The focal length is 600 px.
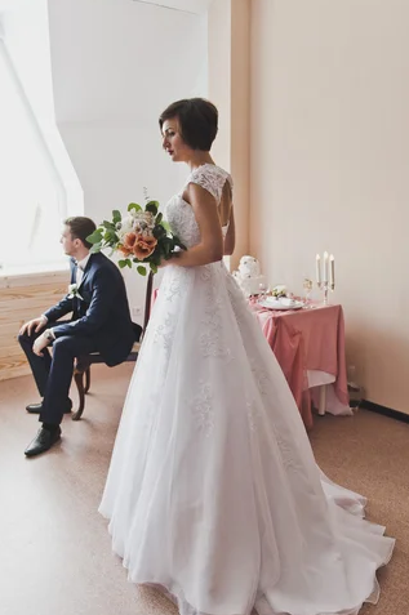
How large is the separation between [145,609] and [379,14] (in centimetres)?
335

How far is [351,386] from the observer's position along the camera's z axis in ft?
13.0

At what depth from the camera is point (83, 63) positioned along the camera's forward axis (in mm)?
4514

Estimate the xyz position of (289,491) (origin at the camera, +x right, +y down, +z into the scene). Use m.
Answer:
(0.30, 0.65, 2.13)

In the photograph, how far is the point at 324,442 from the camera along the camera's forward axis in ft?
11.2

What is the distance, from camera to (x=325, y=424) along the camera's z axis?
3683 mm

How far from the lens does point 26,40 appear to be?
471 centimetres

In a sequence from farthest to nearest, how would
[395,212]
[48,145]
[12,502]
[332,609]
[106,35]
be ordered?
[48,145]
[106,35]
[395,212]
[12,502]
[332,609]

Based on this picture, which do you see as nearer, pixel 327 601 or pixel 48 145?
pixel 327 601

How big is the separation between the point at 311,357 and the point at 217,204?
175 centimetres

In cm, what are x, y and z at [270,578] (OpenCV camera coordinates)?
(22, 91, 202)

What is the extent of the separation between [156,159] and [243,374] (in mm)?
3420

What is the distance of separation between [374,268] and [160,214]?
1940 millimetres

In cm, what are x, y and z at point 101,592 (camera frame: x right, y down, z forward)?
(-37, 102, 214)

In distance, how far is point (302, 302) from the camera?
377cm

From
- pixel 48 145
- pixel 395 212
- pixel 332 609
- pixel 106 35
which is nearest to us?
pixel 332 609

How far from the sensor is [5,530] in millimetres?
2567

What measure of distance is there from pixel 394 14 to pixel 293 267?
1695mm

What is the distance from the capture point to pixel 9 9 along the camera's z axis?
4775 millimetres

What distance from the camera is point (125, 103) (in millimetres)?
4823

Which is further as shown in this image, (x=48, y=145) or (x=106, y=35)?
(x=48, y=145)

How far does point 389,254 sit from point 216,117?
1.91 metres

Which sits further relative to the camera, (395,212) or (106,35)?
(106,35)
